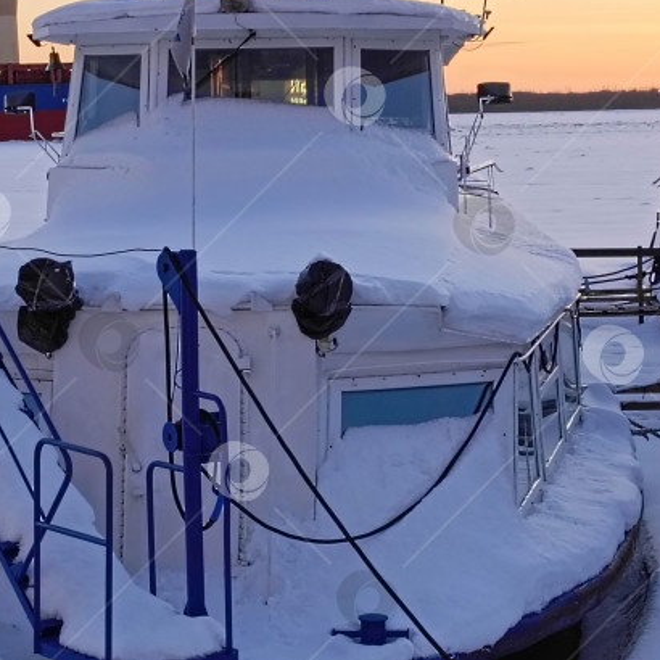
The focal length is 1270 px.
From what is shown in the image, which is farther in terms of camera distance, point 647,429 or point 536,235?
point 647,429

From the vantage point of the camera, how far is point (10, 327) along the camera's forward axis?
6.80 metres

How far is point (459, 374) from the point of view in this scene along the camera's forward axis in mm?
6883

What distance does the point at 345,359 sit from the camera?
6.53m

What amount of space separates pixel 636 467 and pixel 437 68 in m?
3.30

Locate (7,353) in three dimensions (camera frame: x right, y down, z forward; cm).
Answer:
(-174, 13, 685)

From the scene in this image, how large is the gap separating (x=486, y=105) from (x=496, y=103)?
0.39 ft

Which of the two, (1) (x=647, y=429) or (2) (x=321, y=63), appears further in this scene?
(1) (x=647, y=429)

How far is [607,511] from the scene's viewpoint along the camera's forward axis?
785 centimetres

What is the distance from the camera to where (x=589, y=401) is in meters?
10.9

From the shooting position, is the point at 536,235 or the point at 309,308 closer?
the point at 309,308

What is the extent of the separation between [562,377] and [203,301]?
3833mm

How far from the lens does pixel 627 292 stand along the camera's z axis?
21.1 metres

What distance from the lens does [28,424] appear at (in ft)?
21.1

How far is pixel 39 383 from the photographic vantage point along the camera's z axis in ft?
22.1

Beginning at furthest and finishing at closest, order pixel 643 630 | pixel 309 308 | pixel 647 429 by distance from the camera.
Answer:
pixel 647 429 → pixel 643 630 → pixel 309 308

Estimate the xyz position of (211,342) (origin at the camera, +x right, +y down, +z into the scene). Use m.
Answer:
(-0.60, 0.06, 6.41)

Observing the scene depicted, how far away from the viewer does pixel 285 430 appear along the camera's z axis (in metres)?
6.42

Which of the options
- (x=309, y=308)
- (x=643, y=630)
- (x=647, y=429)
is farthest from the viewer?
(x=647, y=429)

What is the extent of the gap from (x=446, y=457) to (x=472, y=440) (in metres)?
0.20

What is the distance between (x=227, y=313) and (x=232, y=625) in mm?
1530

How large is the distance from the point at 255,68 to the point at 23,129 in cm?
6090

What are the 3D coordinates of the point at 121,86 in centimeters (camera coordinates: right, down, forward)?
(-149, -174, 912)
